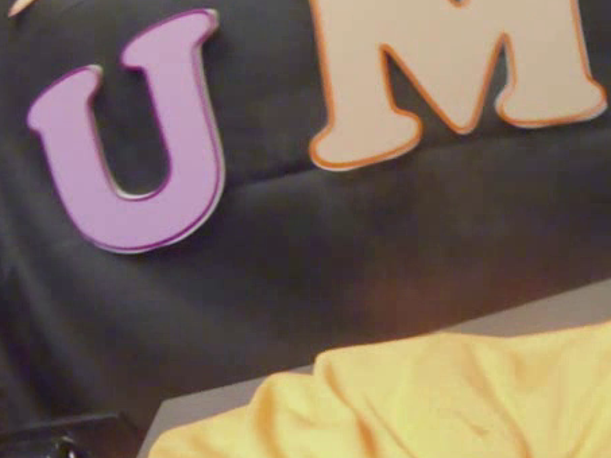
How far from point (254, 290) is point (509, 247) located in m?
0.328

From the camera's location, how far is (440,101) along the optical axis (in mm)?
444

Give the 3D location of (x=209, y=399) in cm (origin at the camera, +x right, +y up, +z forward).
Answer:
(-8.6, -14.0, 32.0)

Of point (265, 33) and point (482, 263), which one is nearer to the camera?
point (265, 33)

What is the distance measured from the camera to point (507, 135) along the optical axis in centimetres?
45.2

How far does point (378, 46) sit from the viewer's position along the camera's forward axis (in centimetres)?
42.9

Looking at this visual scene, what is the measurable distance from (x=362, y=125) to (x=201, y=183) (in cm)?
20.2

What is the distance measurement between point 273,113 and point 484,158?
24.5 cm

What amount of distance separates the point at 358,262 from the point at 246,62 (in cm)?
30.2

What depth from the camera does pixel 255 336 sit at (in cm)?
59.2

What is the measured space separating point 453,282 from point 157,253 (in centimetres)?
39.4

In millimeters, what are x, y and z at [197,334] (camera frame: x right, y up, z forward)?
(-163, -156, 606)

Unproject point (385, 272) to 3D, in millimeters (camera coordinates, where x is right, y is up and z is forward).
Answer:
(97, -61, 530)

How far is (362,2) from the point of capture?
1.360 feet

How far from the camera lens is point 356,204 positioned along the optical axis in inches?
19.83

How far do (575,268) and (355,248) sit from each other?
291 millimetres

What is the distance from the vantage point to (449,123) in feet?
1.481

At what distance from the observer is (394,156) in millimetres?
472

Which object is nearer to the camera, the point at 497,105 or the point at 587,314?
the point at 587,314

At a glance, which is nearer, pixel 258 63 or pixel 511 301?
pixel 258 63

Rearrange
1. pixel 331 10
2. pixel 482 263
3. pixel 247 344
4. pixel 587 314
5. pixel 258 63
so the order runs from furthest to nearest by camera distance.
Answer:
pixel 247 344, pixel 482 263, pixel 258 63, pixel 331 10, pixel 587 314

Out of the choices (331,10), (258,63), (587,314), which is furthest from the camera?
(258,63)

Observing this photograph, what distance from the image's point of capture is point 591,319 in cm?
25.5
